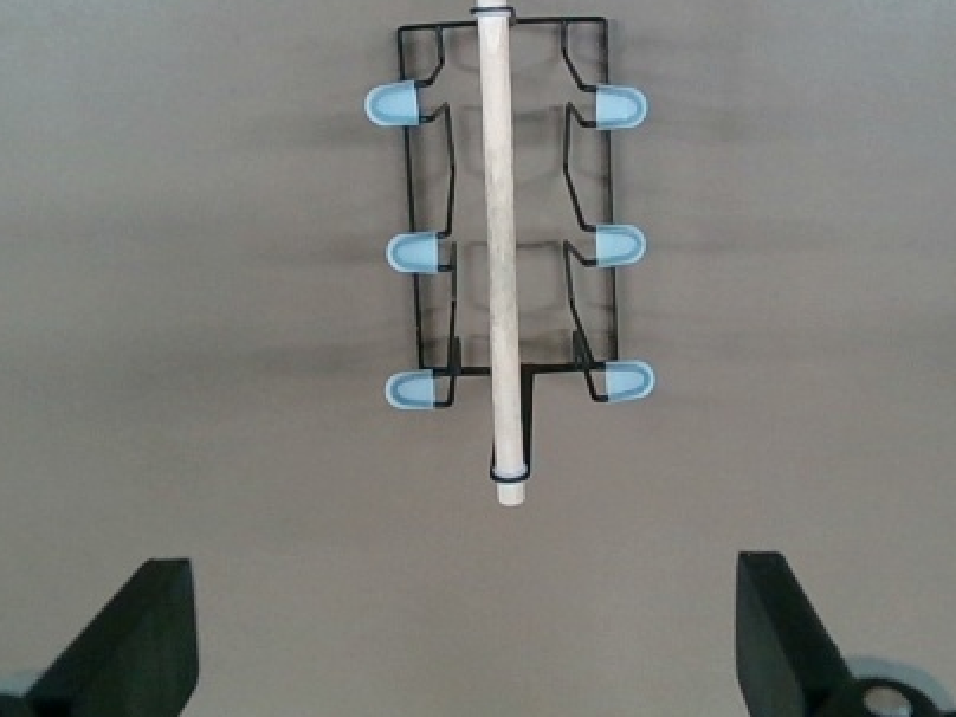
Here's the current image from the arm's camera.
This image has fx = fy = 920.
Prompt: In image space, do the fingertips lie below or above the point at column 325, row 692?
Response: above

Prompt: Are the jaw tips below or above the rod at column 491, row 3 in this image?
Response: below

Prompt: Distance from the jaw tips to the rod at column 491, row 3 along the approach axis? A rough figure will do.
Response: 27 cm

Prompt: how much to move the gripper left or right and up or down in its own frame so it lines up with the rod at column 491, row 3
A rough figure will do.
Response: 1 cm to the left, then 14 cm up

